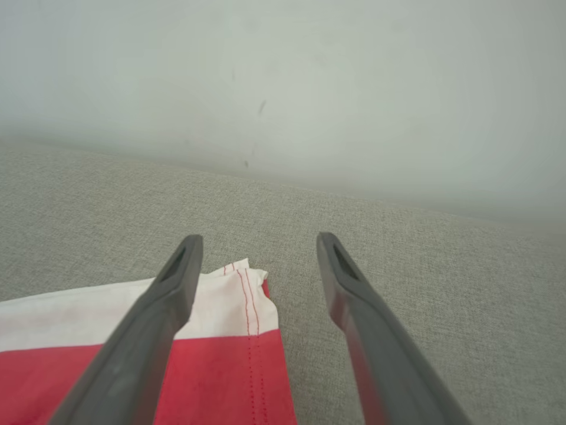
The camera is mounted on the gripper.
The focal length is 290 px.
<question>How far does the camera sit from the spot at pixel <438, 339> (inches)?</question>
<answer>6.1 in.</answer>
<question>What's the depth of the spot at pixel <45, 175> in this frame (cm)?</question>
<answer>27.9 cm.</answer>
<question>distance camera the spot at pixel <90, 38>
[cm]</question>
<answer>34.1 cm.</answer>
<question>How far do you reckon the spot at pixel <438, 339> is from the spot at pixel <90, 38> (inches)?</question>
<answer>18.0 in.</answer>
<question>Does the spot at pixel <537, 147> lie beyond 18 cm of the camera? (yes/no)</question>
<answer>Yes.</answer>
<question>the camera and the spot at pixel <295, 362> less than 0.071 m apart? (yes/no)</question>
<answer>No.</answer>
